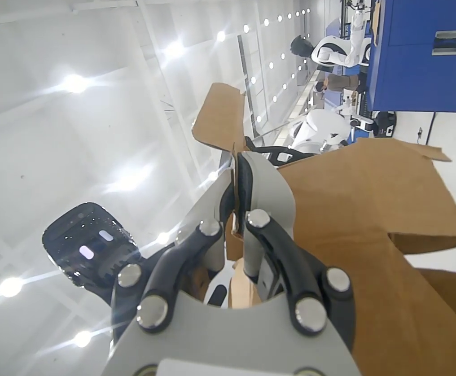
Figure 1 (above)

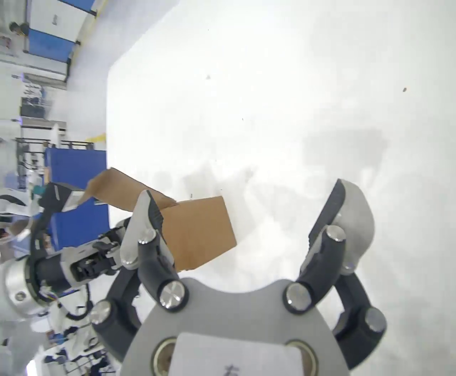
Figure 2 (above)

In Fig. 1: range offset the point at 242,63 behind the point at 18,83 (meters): 3.21
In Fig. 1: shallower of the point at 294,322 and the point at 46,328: point at 294,322
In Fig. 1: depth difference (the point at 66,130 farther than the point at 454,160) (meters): 1.38
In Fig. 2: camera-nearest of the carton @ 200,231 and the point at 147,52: carton @ 200,231
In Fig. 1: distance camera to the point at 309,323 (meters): 0.06
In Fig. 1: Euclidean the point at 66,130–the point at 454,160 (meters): 4.74
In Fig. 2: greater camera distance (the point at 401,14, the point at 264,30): point at 264,30
